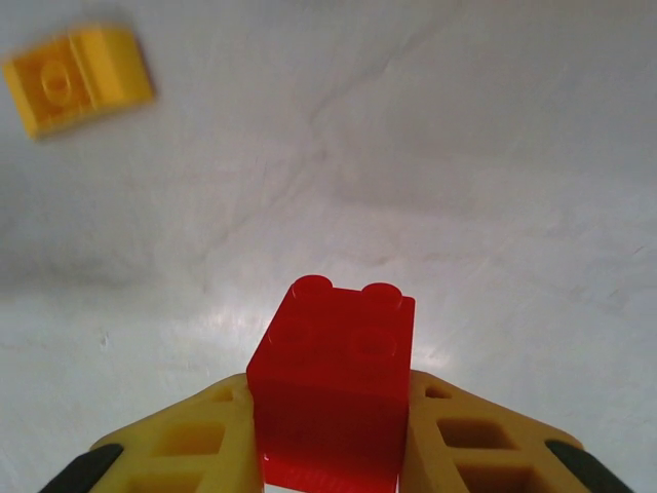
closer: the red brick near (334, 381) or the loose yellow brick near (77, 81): the red brick
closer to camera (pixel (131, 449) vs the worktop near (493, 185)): pixel (131, 449)
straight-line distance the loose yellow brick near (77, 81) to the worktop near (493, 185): 18.0 cm
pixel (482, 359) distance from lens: 18.9 cm
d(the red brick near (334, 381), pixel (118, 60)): 16.5 cm
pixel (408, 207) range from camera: 17.8 cm
